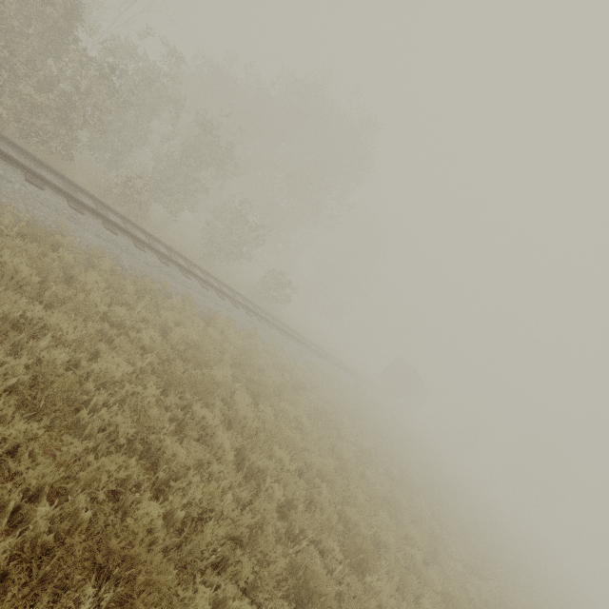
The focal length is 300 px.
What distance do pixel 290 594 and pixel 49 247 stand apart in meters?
7.78

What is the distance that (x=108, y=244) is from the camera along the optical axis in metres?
8.71

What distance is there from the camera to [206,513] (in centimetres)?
447

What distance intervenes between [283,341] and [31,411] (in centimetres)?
1325

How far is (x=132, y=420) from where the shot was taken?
456 centimetres

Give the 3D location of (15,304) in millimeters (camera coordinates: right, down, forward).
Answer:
(-4479, -7, 4723)

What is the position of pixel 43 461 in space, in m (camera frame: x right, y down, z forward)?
(-2.65, 1.59, 3.09)

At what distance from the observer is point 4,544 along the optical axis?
7.82 ft

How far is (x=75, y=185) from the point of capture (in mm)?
9648

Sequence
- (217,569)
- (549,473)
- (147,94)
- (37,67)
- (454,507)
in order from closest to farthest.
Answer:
(217,569) < (37,67) < (147,94) < (454,507) < (549,473)

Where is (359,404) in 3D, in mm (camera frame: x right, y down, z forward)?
(3540, 6496, 19703)

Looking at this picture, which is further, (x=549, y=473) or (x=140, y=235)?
(x=549, y=473)

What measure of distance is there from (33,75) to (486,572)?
22.7 metres

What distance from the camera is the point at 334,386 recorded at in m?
17.8

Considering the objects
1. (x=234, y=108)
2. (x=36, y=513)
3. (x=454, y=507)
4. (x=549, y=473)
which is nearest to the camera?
(x=36, y=513)

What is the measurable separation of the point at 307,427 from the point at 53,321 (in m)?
7.34

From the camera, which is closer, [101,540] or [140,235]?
[101,540]

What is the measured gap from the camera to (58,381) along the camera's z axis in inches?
146

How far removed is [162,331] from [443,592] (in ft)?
31.5
